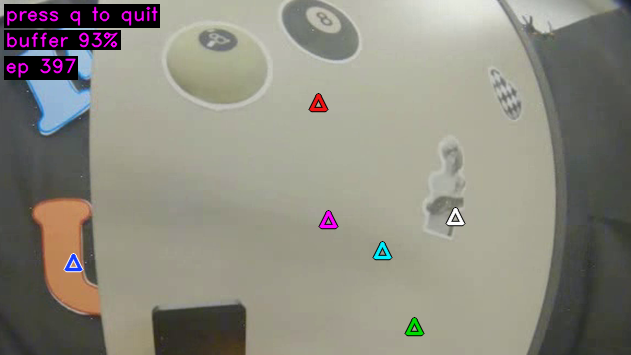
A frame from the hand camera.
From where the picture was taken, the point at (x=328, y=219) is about 17 cm away.
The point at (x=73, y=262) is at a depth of 60 cm.
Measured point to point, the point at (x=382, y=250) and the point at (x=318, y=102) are 9 cm apart.
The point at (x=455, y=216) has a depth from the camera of 21 cm.
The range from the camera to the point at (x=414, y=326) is 19 cm.
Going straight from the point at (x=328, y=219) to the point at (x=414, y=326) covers 10 cm.
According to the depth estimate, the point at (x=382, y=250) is 18 cm from the camera.
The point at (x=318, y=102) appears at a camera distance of 17 cm.
